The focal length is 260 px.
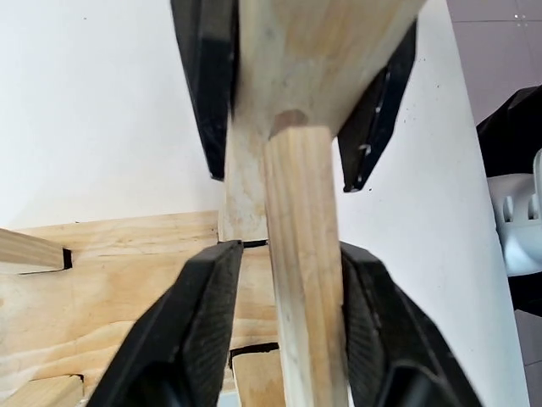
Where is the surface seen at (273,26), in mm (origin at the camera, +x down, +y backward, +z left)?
(-40, -53, 1)

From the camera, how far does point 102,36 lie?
219 mm

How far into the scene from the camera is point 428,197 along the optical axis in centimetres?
24.3

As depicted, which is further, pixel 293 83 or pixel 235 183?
pixel 235 183

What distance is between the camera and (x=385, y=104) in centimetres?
7.0

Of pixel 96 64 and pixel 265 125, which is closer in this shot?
pixel 265 125

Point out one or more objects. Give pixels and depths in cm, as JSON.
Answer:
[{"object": "crossbar", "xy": [301, 255], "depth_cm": 6.7}]

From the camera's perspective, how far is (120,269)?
197mm

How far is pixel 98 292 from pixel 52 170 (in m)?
0.107

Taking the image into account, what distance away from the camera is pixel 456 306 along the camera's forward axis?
0.789 feet

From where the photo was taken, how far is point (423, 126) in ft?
0.810

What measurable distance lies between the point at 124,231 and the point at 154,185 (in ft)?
0.143

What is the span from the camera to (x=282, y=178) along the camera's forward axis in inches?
2.80

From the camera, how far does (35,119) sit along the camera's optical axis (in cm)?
20.8

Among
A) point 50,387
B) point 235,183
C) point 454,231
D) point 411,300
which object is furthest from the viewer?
point 454,231

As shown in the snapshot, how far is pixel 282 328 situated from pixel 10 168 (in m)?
0.261

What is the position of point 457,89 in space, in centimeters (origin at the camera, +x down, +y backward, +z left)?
(-13.3, -25.4, -17.7)
